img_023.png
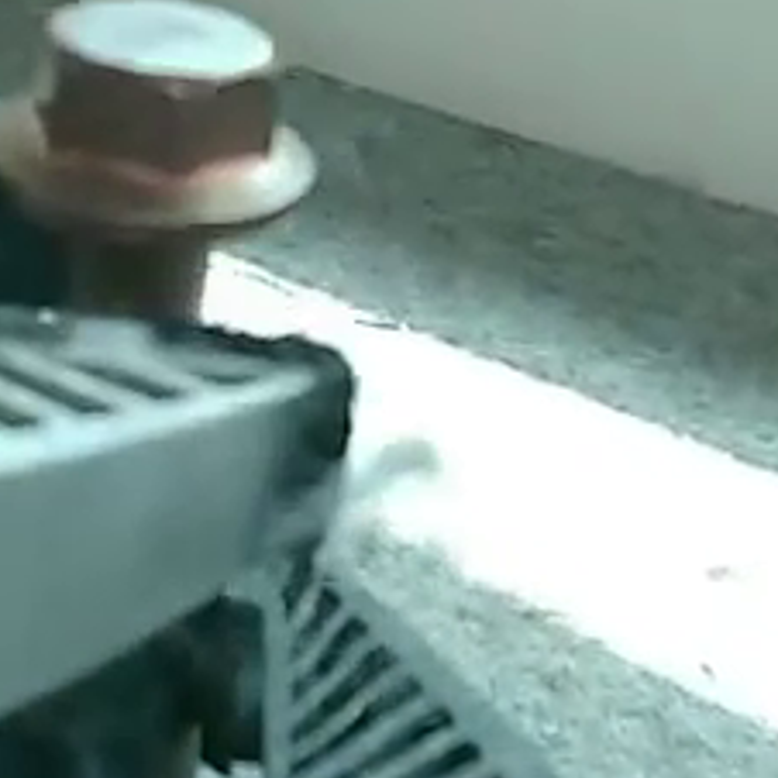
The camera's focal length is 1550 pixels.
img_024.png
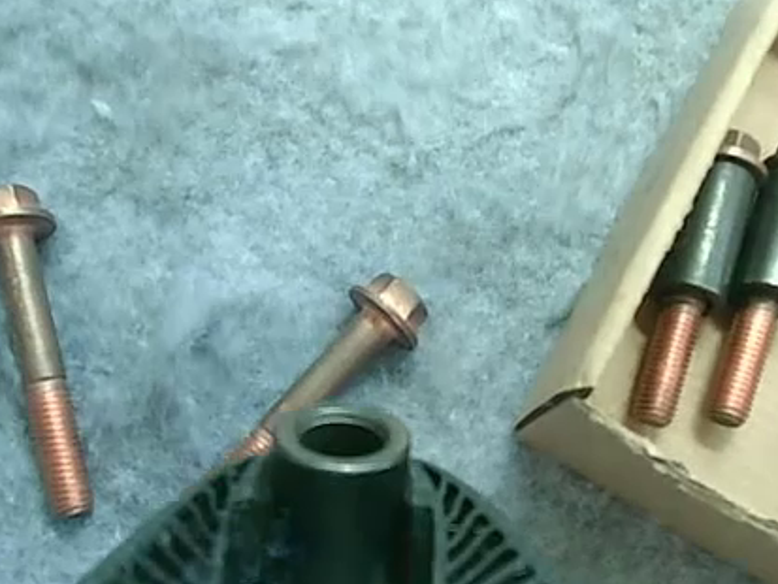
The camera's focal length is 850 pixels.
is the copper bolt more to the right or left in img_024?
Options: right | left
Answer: right
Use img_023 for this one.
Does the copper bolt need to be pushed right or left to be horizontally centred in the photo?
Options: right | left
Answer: right
